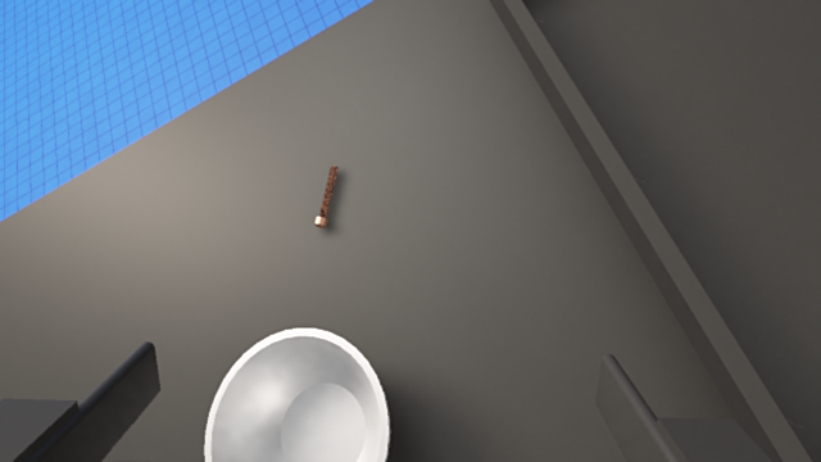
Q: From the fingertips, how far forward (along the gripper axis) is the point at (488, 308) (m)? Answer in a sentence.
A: Looking down the gripper's axis, the fingertips are behind the point at (488, 308) by 0.100 metres.
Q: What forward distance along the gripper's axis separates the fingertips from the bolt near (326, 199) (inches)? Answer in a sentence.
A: Looking down the gripper's axis, the fingertips are behind the bolt near (326, 199) by 6.0 inches.
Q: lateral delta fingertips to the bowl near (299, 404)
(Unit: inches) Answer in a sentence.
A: The horizontal offset in the image from the tool tip to the bowl near (299, 404) is 1.7 inches left.
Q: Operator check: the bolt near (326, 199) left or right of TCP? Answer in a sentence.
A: The bolt near (326, 199) lies to the gripper's left.
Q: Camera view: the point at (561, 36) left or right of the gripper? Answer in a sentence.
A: Aligning the TCP with the point at (561, 36) requires a shift to the right.
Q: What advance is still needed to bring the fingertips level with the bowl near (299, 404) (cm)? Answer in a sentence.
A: Ignoring sideways offset, the bowl near (299, 404) is ahead of the fingertips along the gripper's axis by 9.4 centimetres.
